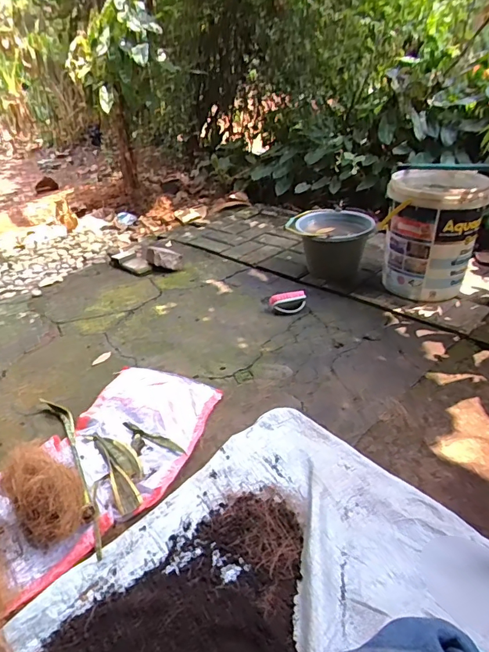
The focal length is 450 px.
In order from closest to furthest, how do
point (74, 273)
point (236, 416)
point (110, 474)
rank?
point (110, 474) < point (236, 416) < point (74, 273)

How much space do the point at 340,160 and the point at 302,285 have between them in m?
1.14

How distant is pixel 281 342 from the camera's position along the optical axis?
4.586 feet

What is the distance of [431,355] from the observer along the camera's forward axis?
51.90 inches

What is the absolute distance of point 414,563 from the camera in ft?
2.50

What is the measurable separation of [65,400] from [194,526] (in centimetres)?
52.0

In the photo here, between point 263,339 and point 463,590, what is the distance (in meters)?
0.85

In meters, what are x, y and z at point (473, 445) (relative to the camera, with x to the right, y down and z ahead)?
(0.502, 0.261, 0.995)

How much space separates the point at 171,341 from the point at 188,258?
29.14 inches

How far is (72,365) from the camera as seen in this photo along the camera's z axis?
52.46 inches

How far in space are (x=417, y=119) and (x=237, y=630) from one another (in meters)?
2.56

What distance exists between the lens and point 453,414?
108.6 centimetres

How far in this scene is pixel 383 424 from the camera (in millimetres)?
1054

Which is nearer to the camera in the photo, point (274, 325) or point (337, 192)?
point (274, 325)

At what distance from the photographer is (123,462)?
95.7 cm

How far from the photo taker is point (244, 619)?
0.68 metres

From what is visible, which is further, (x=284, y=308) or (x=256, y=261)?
(x=256, y=261)

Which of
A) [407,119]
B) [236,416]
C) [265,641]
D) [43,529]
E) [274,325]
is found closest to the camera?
[265,641]

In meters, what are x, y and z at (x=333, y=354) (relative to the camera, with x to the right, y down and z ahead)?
(0.259, 0.082, 1.329)

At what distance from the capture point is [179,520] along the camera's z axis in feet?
2.76

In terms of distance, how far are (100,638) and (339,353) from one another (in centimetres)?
90.4

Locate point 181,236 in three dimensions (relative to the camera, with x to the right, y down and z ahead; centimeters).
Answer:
(-32.8, -46.7, 236.4)
